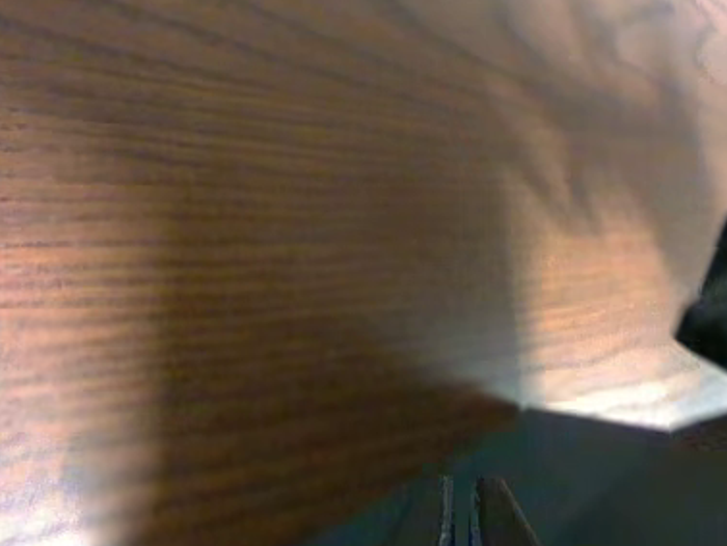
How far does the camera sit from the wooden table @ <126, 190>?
20.4 cm
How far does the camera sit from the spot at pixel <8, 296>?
18.5 cm
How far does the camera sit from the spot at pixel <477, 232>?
30.1 cm
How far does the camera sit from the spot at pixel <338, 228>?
25.1 cm
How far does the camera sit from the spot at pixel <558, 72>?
34.0 cm
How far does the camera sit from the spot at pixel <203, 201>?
21.8 cm
